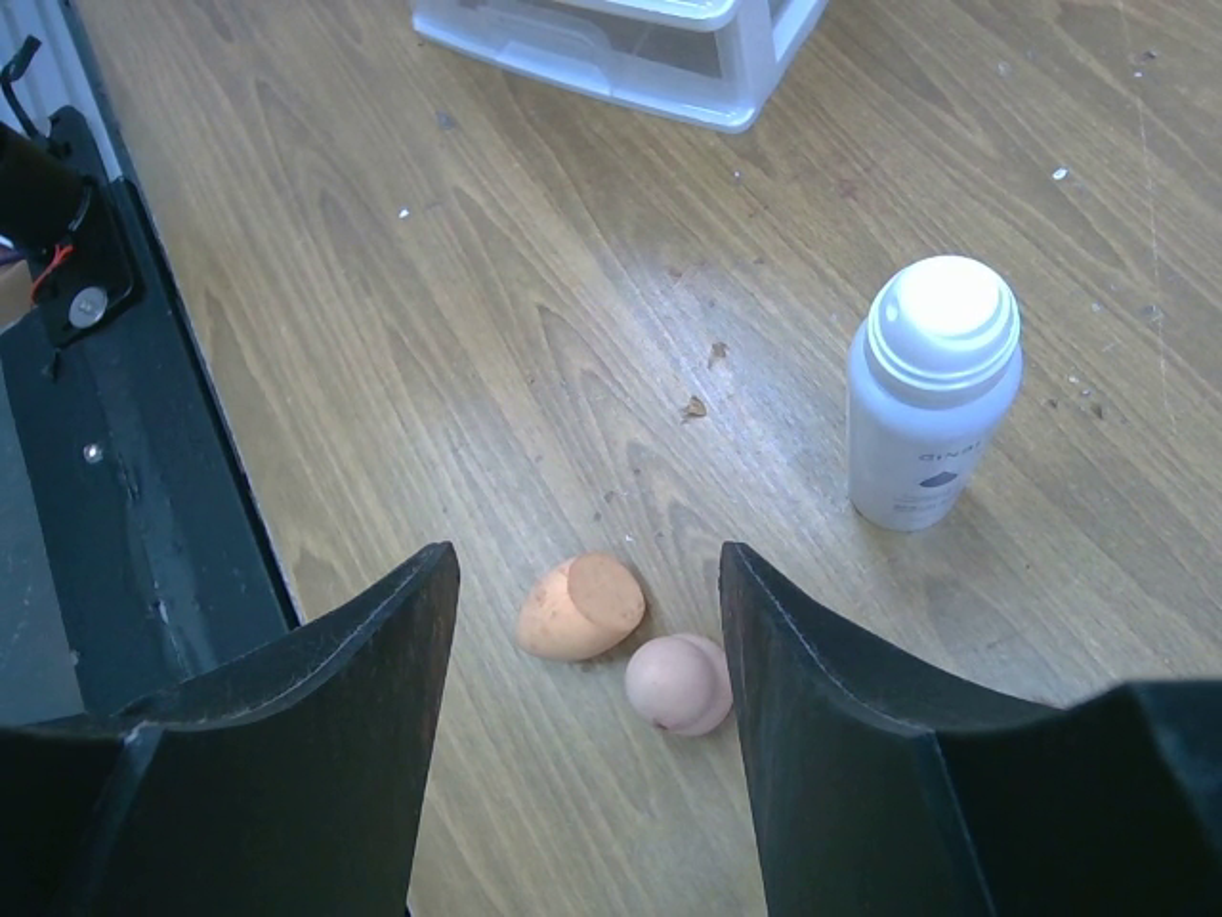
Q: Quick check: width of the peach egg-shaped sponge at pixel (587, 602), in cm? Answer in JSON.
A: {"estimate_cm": 3.7}
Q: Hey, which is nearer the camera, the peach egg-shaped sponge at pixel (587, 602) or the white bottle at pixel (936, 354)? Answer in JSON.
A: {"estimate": "white bottle"}
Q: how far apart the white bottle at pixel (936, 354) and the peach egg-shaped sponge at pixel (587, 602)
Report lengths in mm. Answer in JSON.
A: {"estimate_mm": 170}
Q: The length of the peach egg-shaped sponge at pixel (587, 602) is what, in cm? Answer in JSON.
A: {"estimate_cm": 5.5}
